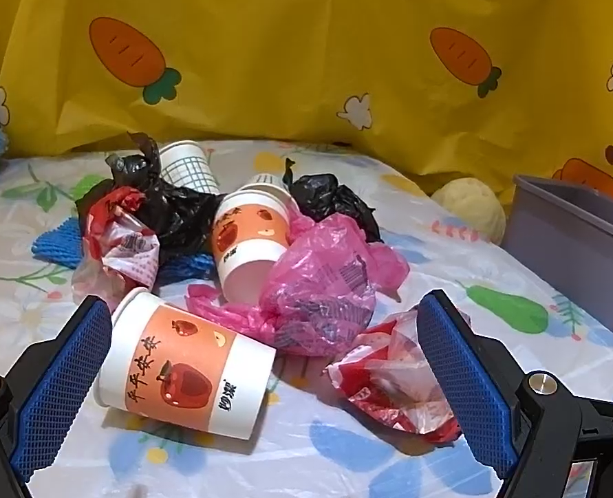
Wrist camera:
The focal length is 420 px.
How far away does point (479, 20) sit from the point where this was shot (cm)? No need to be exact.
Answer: about 61 centimeters
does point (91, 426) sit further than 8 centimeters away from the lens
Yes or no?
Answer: yes
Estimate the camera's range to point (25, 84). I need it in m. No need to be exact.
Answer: about 0.41 meters
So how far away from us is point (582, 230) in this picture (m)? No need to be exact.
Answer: about 0.35 meters
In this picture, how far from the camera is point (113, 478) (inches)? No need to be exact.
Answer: about 7 inches
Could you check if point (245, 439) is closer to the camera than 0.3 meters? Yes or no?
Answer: yes
